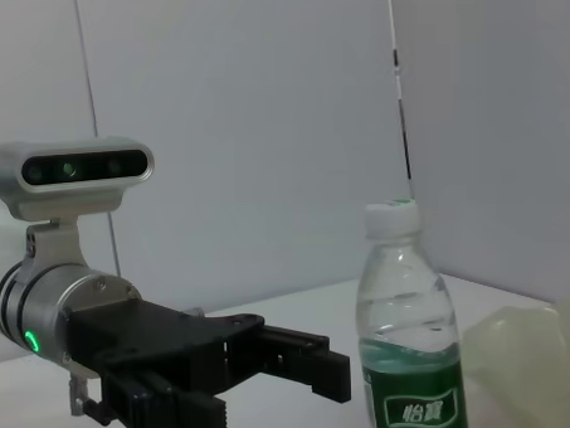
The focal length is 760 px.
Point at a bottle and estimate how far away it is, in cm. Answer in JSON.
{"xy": [405, 310], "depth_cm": 45.3}
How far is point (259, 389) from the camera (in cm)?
67.9
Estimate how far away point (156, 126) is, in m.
0.927
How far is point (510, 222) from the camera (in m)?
0.851
